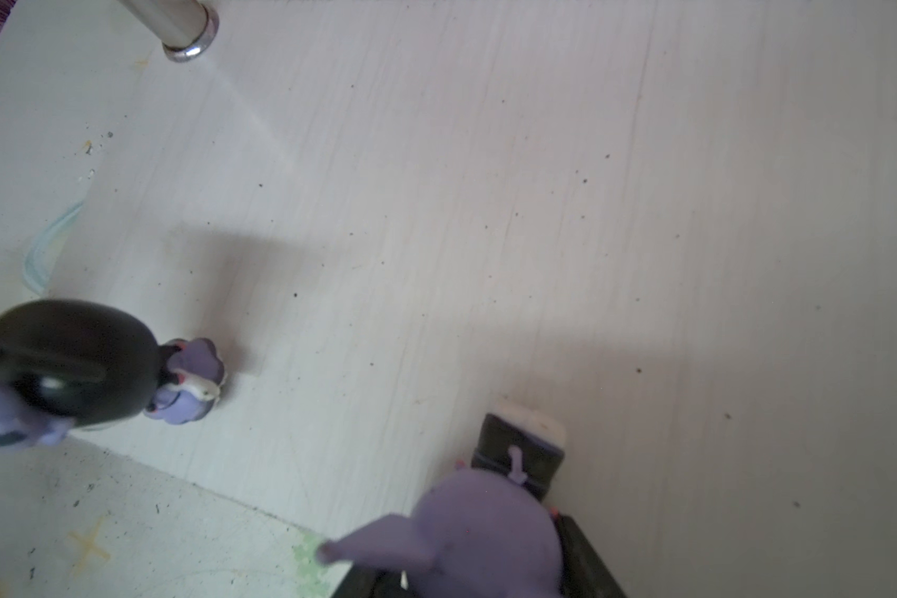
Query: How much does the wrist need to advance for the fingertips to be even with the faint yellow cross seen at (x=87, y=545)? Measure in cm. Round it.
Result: 7
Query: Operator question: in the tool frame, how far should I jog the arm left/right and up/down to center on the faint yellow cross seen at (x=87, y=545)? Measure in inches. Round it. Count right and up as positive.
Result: (-9, -4)
